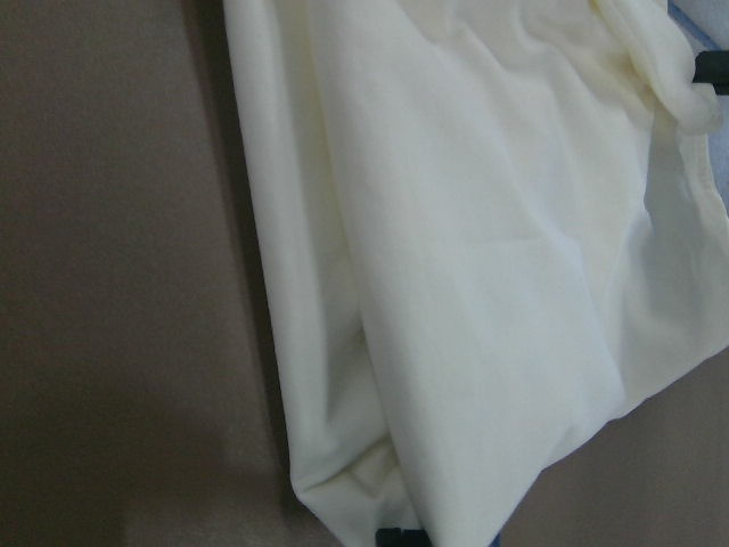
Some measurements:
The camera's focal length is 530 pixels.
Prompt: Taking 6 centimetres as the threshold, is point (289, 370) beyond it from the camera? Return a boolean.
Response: true

